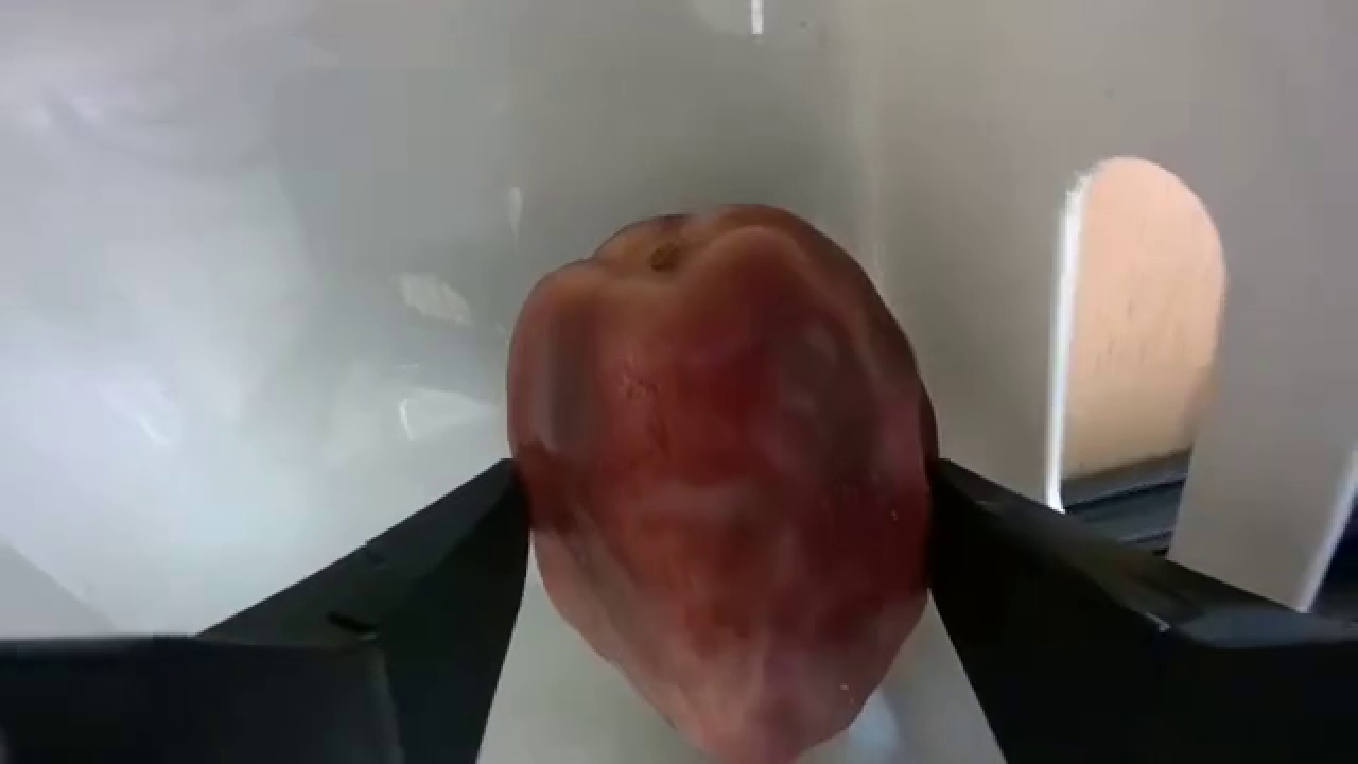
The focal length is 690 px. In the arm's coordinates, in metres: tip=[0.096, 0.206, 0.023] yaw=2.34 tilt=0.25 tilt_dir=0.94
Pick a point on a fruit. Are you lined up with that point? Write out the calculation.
Fruit: pixel (722, 478)
Going straight down, the gripper lands at: (741, 499)
Gap right in the image: about -0.006 m
Gap up in the image: about 0.023 m
Image right, in the arm's axes = (cos(yaw), sin(yaw)) = (cos(2.34), sin(2.34)) = (-0.696, 0.718)
Image up, in the arm's axes = (-sin(yaw), cos(yaw)) = (-0.718, -0.696)
Move = gap right * image right + gap up * image up = -0.006 * (-0.696, 0.718) + 0.023 * (-0.718, -0.696) = (-0.012, -0.020) m
New position = tip + move = (0.096, 0.206) + (-0.012, -0.020) = (0.084, 0.186) m
Length of the move = sqrt((-0.012)^2 + (-0.020)^2) = 0.023 m
Lined up (within 0.02 m)? 0.023 >= 0.02, so no
